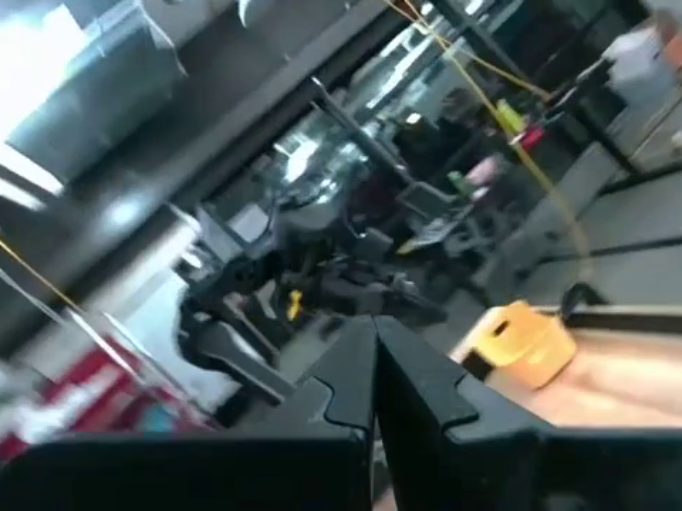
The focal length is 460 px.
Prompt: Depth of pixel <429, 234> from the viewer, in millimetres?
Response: 2761 millimetres

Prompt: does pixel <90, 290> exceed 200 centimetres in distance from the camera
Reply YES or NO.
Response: YES

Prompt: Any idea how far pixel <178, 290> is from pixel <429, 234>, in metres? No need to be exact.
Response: 1.71 metres

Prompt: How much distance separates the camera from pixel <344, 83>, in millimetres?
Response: 4039 millimetres

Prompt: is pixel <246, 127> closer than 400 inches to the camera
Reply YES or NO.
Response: YES

